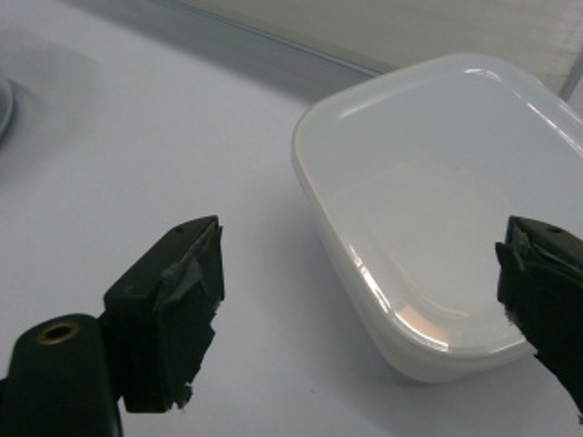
Prompt: How far apart are the point at (328,323) and the point at (518,263) in real space, point to point? Reply in plain English.
Response: A straight line from the point at (328,323) to the point at (518,263) would be 5 in long.

Prompt: need distance the point at (381,79) to the point at (2,255)
Reply in plain English.
Response: A string stretched from the point at (381,79) to the point at (2,255) would measure 9 in.

Prompt: Find the distance between the point at (441,121) and the camera. Reply in plain English.
Response: The z-distance from the camera to the point at (441,121) is 6 in.

Prompt: What depth does the camera see the point at (2,255) at? Reply in plain English.
Response: Measured from the camera, the point at (2,255) is 9 in away.

